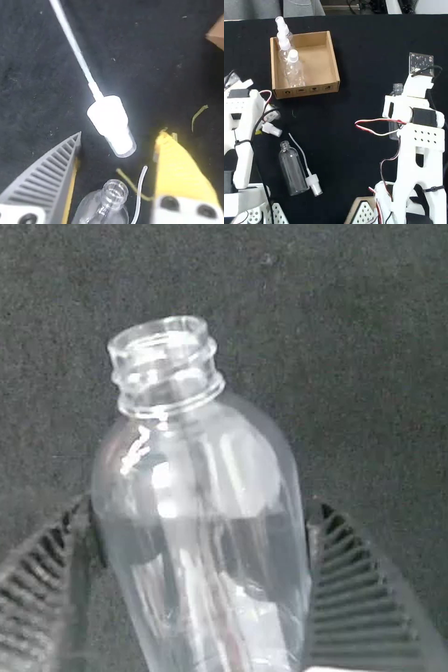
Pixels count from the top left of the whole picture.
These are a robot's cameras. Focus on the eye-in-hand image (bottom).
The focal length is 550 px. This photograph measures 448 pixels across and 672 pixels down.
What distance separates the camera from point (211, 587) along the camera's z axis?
0.122 meters

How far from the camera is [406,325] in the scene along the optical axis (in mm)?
224

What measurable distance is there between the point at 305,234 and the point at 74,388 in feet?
0.367

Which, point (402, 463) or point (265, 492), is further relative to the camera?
point (402, 463)

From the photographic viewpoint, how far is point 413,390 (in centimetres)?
22.2

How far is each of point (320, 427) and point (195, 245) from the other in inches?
3.51

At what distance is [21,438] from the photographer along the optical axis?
0.215 metres

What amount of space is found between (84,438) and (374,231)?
0.467 ft

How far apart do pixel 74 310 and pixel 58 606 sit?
15.0 centimetres

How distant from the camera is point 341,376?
22.2 centimetres

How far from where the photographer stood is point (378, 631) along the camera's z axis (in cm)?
9.5

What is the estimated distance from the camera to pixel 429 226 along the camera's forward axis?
0.747 feet

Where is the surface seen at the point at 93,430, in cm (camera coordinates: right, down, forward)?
(-5.2, -0.7, 21.6)

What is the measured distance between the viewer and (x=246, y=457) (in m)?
0.120

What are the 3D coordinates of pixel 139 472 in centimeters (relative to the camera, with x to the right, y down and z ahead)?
(-1.9, 0.5, 11.9)

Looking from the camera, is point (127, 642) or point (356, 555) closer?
point (356, 555)
